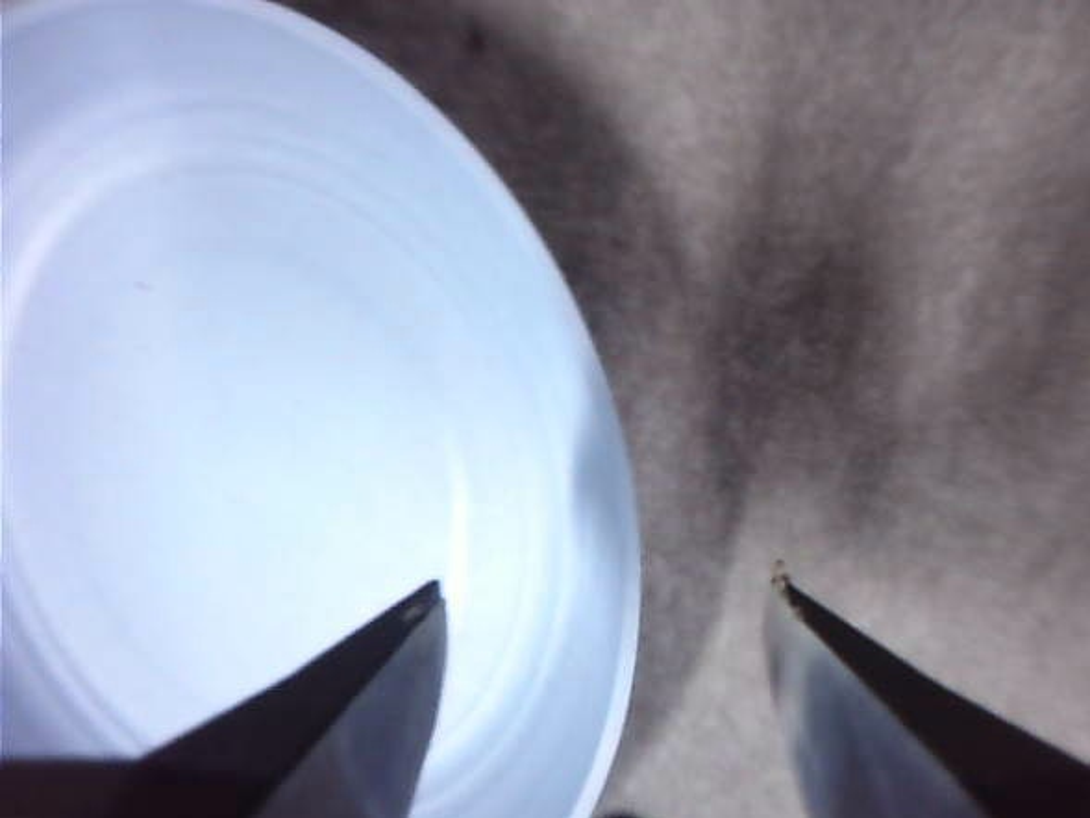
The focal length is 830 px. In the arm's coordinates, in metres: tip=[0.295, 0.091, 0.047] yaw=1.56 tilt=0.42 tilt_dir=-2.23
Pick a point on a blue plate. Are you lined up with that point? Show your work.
Blue plate: at (222, 371)
Going straight down, the gripper lands at: (646, 608)
Offset right in the image ~ -0.099 m
Offset up in the image ~ 0.037 m
Image right, in the arm's axes = (cos(yaw), sin(yaw)) = (cos(1.56), sin(1.56)) = (0.011, 1.000)
Image up, in the arm's axes = (-sin(yaw), cos(yaw)) = (-1.000, 0.011)
Move = offset right * image right + offset up * image up = -0.099 * (0.011, 1.000) + 0.037 * (-1.000, 0.011) = (-0.038, -0.099) m
Goal = tip + move = (0.295, 0.091) + (-0.038, -0.099) = (0.257, -0.008) m
Distance to move = sqrt((-0.038)**2 + (-0.099)**2) = 0.106 m
Lined up (within 0.02 m)? 0.106 >= 0.02, so no
